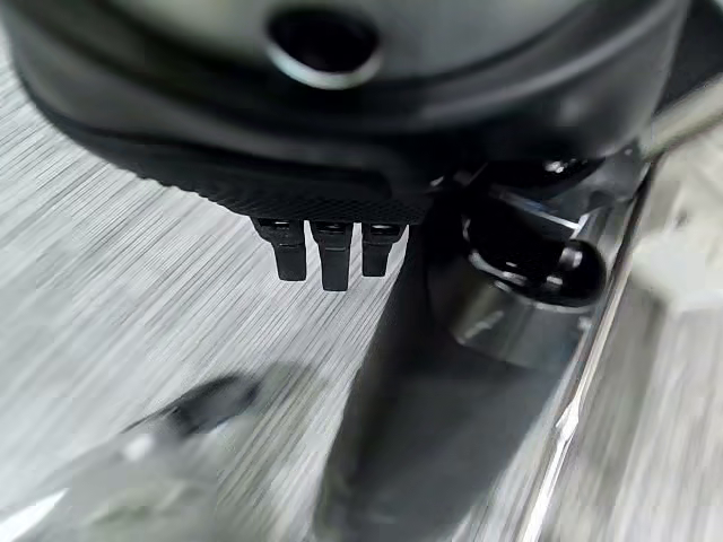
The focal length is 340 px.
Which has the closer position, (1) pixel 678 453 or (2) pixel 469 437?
(2) pixel 469 437

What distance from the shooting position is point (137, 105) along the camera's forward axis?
2.04 inches

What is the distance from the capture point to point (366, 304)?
2.243 feet

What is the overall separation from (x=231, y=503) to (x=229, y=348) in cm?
23.8

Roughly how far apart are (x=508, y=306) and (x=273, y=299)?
0.602m

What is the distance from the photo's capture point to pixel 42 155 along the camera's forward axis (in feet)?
1.771

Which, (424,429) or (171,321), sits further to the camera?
(171,321)

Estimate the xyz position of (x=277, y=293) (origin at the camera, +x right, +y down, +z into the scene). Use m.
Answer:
(-0.183, 0.016, 0.625)

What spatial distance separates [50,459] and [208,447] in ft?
0.662

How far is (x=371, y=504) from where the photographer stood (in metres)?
0.082

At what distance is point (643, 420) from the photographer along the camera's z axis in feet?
2.825

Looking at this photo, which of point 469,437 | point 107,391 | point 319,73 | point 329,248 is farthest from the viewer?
point 107,391

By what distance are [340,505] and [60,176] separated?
711 millimetres

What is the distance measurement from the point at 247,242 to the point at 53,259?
278 millimetres

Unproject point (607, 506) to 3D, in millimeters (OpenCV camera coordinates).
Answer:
(516, 500, 765)

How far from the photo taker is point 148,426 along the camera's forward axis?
20.27 inches

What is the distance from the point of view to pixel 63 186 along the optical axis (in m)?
0.541

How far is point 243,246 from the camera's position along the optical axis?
0.622 meters

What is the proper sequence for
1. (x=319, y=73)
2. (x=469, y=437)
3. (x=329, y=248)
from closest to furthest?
(x=319, y=73) → (x=469, y=437) → (x=329, y=248)

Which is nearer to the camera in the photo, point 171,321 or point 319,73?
point 319,73

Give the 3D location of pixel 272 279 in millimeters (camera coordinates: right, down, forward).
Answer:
(-193, -9, 628)

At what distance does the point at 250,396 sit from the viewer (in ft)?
1.879

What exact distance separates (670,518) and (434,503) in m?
1.156
